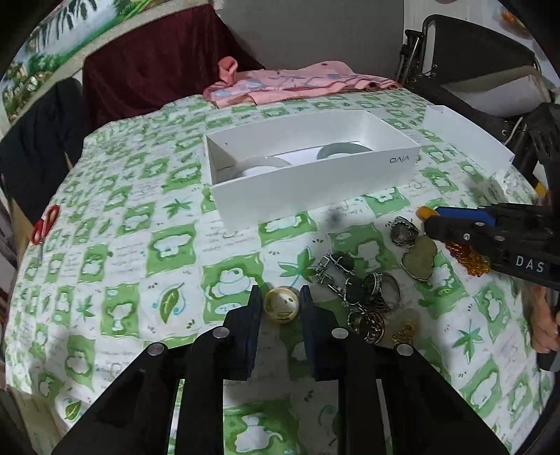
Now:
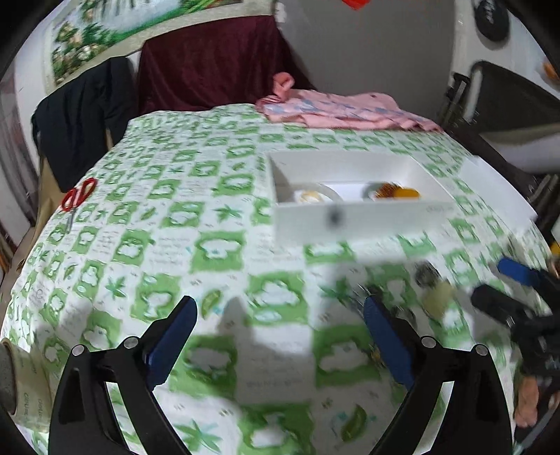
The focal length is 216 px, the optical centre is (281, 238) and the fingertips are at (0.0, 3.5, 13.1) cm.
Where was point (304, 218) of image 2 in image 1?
[248, 194]
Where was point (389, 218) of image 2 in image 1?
[347, 176]
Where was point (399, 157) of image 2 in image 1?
[353, 113]
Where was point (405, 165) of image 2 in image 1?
[361, 121]
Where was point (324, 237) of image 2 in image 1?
[278, 211]
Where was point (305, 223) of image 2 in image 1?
[251, 199]
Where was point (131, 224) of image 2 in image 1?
[91, 241]
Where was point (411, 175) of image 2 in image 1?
[370, 130]
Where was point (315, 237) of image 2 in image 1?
[268, 212]
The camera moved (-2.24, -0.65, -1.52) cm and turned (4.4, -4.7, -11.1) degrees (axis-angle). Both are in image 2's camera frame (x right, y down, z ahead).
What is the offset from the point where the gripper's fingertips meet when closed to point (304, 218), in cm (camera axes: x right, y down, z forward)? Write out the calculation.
Same point in image 1: (248, 194)
Lens distortion: small
Without the rotation = (248, 194) rotated by (-4.4, 4.7, 11.1) degrees = (273, 208)
Disparity in x = 273 − 304 = -31 px
Pixels from centre = 273 − 281 = -8 px
Depth = (focal length × move right − pixels from centre × move ahead) ÷ disparity = (216 × (-2.24) − (-8) × (-1.52)) ÷ (-31) = (-483.84 − 12.16) ÷ (-31) = -496 ÷ (-31) = 16.0 cm
Right of the camera = (x − centre x) × depth ÷ focal length = (304 − 281) × 16.0 ÷ 216 = 1.7 cm
Down from the camera = (y − centre y) × depth ÷ focal length = (218 − 238) × 16.0 ÷ 216 = -1.5 cm
From the fingertips = (right, down, depth) − fingertips = (1.7, -1.5, 16.0) − (0.0, 3.5, 13.1) = (1.7, -5.0, 2.9) cm
Is that point where the fingertips would close? no
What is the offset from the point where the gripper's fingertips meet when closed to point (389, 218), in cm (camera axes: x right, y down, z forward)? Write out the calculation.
Same point in image 1: (347, 176)
Lens distortion: too large to triangulate
Depth by eye ≈ 17.1 cm
Right of the camera ≈ 9.4 cm
Down from the camera ≈ -1.7 cm
From the fingertips = (right, down, depth) − fingertips = (9.4, -1.7, 17.1) − (0.0, 3.5, 13.1) = (9.4, -5.2, 4.0) cm
Is that point where the fingertips would close? no
